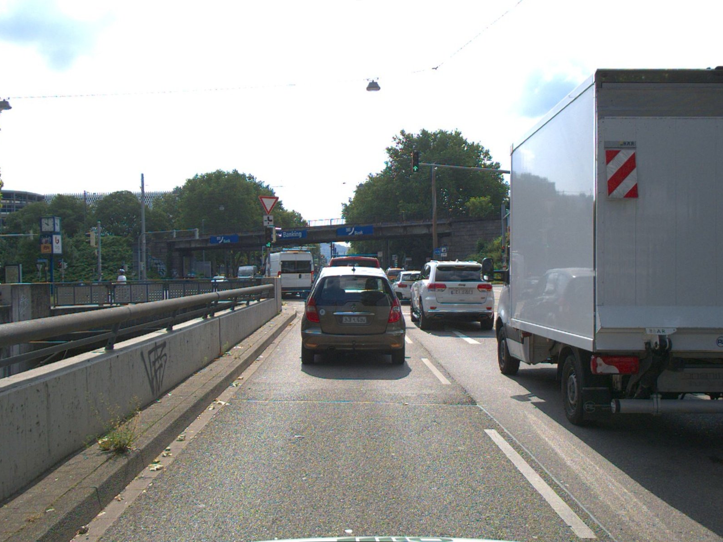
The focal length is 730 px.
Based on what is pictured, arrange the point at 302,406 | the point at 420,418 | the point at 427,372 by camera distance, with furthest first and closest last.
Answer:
the point at 427,372
the point at 302,406
the point at 420,418

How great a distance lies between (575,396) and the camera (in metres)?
7.39

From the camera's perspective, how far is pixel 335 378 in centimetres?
1075

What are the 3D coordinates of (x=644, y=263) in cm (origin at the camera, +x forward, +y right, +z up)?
(650, 251, 6)

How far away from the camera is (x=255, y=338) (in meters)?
15.1

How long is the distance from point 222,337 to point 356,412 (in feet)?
15.0

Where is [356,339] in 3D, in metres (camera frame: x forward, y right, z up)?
(12.08, -0.09, -1.08)

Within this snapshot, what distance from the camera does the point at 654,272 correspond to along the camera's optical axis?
21.4 ft

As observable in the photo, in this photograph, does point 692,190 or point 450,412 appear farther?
point 450,412

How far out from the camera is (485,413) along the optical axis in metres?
8.11

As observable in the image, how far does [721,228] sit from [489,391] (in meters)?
3.78

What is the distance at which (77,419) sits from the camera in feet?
18.3

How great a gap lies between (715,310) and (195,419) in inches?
201

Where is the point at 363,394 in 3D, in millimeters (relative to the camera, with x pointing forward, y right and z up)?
(9162, 28, -1485)

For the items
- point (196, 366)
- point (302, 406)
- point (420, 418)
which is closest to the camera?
point (420, 418)

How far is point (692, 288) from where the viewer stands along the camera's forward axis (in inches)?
256

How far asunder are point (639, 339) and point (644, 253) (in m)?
0.73

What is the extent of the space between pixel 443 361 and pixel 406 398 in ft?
12.1

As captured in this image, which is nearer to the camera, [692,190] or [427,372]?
[692,190]

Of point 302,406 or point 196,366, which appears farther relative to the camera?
point 196,366

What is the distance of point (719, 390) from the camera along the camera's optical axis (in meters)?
8.02

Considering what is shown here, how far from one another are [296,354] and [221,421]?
6.07m

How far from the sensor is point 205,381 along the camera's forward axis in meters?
9.25
